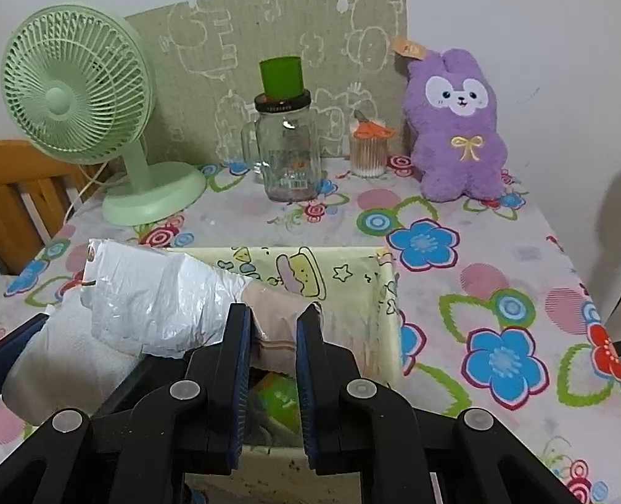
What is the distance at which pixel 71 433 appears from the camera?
0.196 ft

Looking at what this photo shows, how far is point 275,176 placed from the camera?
48.4 cm

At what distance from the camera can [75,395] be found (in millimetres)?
111

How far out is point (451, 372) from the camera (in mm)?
286

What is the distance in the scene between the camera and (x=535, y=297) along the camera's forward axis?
1.097 ft

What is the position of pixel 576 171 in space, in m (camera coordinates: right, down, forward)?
(0.514, -0.138, 0.586)

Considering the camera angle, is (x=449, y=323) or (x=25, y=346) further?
(x=449, y=323)

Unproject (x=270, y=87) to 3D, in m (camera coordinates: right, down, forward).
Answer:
(-0.046, -0.199, 0.428)

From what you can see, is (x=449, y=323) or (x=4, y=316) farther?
(x=4, y=316)

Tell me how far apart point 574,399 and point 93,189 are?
2.560 feet

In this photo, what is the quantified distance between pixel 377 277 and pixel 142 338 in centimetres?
17.8

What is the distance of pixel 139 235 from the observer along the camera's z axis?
0.480m

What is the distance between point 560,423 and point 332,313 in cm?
21.2

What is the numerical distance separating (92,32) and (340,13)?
345mm

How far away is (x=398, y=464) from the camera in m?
0.060

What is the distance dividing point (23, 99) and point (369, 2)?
49.0 centimetres

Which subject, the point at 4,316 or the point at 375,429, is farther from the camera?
the point at 4,316

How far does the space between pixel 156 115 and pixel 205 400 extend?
2.059 feet

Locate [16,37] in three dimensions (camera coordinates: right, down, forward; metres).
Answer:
(-0.340, -0.247, 0.291)

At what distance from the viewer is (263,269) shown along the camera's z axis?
0.276m

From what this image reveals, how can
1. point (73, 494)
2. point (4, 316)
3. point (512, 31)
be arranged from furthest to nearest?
point (512, 31), point (4, 316), point (73, 494)

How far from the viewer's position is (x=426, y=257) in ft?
1.308

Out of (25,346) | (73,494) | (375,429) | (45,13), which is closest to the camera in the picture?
(73,494)
